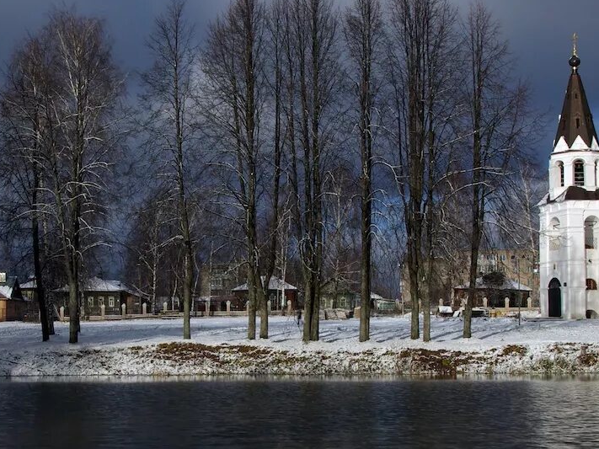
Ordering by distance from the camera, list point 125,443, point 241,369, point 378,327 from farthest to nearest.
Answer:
point 378,327 > point 241,369 > point 125,443

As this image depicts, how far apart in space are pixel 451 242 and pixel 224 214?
956cm

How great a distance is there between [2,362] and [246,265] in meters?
10.4

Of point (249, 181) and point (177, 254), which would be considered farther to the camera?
point (177, 254)

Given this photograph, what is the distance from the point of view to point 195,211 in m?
41.5

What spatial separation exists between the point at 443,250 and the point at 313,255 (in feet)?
19.1

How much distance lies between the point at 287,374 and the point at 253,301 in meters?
7.54

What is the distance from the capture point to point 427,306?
1646 inches

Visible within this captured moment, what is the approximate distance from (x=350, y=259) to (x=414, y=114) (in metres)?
11.8

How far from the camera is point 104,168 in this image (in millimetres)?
40373

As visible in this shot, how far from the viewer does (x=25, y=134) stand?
40401 millimetres

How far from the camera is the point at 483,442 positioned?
1798cm

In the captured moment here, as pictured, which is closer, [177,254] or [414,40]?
[414,40]

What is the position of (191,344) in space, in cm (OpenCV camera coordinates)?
(-430, 477, 4075)

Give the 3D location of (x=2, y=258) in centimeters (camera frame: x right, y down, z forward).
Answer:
(-1240, 141, 4253)

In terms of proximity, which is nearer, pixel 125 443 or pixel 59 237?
pixel 125 443

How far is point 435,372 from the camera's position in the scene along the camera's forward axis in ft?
122

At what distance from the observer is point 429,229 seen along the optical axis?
4245 centimetres

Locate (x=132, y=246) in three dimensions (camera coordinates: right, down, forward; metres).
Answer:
(-8.70, 1.14, 53.27)

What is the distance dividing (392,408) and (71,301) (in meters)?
21.8

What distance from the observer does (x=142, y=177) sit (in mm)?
41767

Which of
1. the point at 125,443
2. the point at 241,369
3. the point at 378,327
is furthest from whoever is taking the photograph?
the point at 378,327

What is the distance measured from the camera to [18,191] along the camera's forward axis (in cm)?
4188
